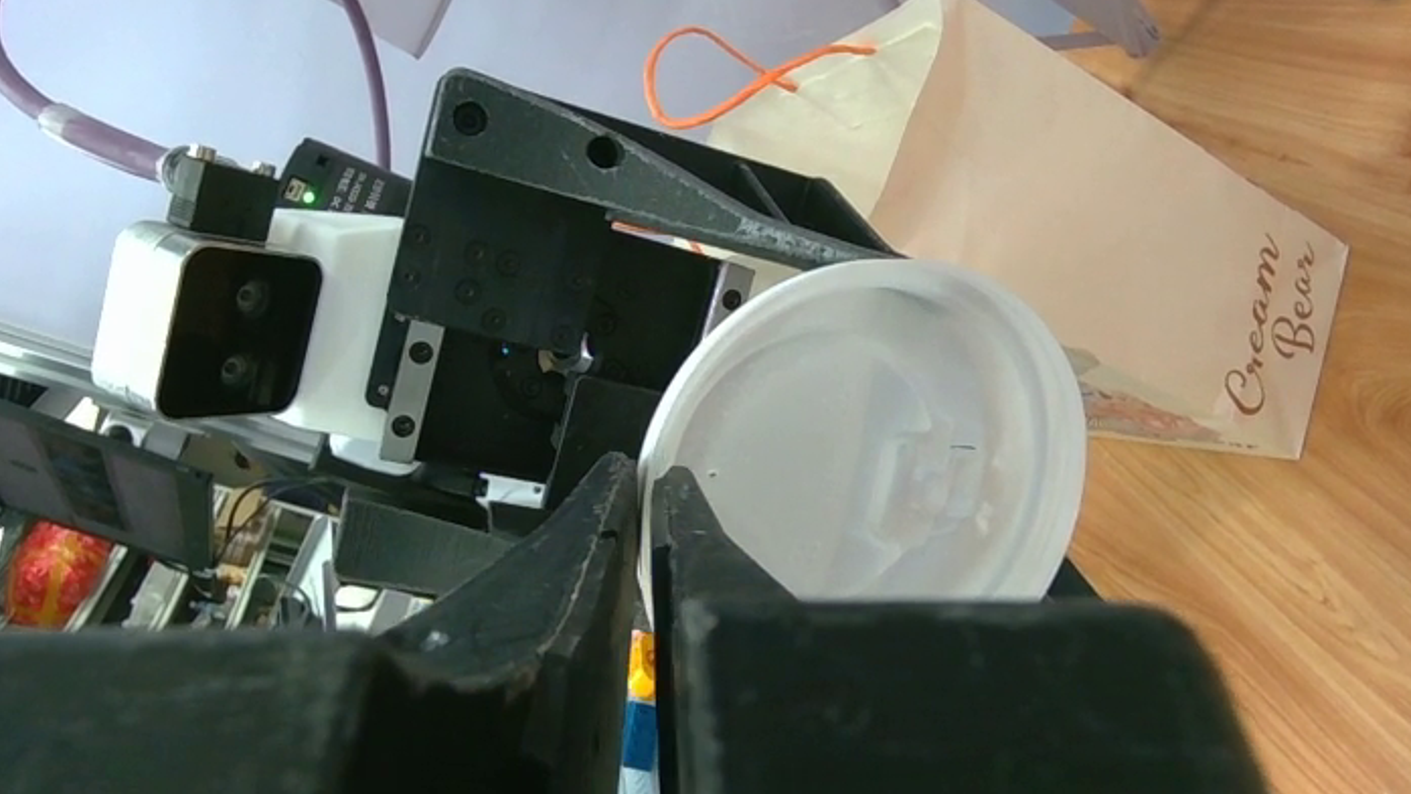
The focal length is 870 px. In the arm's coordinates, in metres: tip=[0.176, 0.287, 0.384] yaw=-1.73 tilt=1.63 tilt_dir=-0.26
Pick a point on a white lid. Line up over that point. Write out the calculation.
White lid: at (869, 422)
Going straight down, the gripper lands at: (881, 558)
Offset right in the picture ≈ 0.016 m
Offset up in the picture ≈ 0.017 m
Picture right, in the arm's axes = (cos(yaw), sin(yaw)) = (cos(-1.73), sin(-1.73)) = (-0.159, -0.987)
Picture up, in the arm's axes = (-sin(yaw), cos(yaw)) = (0.987, -0.159)
Move = offset right × picture right + offset up × picture up = 0.016 × (-0.159, -0.987) + 0.017 × (0.987, -0.159) = (0.014, -0.018) m
Goal = tip + move = (0.176, 0.287) + (0.014, -0.018) = (0.190, 0.269) m
Distance to move = √(0.014² + (-0.018)²) = 0.023 m
Lined up before moving (within 0.02 m)? 0.023 ≥ 0.02, so no
